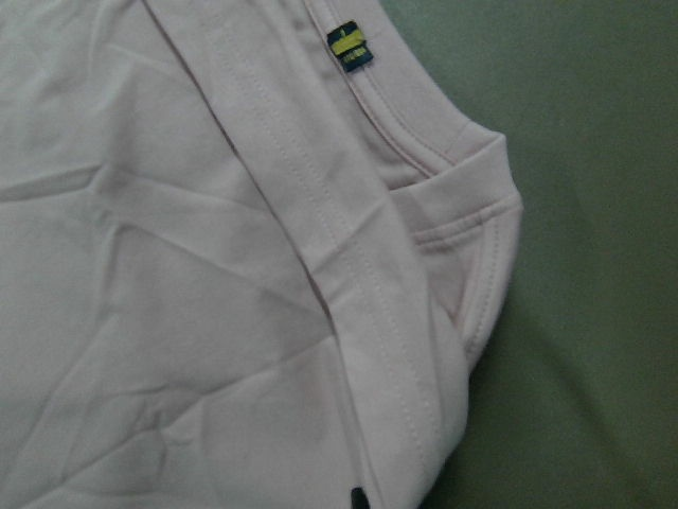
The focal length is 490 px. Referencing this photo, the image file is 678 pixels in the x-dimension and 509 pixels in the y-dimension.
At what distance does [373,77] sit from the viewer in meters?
0.180

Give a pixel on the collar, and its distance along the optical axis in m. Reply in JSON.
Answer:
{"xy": [424, 148], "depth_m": 0.176}

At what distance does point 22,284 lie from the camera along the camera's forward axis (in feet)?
0.589

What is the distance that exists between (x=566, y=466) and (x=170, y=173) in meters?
0.173

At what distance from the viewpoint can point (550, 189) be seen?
0.175 metres

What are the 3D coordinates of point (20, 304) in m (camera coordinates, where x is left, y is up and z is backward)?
(0.117, -0.019, -0.179)

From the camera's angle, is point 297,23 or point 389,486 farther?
point 297,23

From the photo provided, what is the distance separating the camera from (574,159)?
0.574 ft

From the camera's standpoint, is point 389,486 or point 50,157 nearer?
point 389,486

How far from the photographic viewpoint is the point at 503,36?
18.0cm

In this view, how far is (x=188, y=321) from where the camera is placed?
0.175 metres

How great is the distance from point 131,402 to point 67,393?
2.4 cm

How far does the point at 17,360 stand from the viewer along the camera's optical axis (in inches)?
6.97

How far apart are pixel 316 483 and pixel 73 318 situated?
10.4 cm

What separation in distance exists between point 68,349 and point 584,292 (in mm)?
185

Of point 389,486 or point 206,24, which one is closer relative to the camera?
point 389,486

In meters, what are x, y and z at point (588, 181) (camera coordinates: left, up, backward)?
(-0.088, 0.025, -0.174)

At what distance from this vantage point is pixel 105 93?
184mm
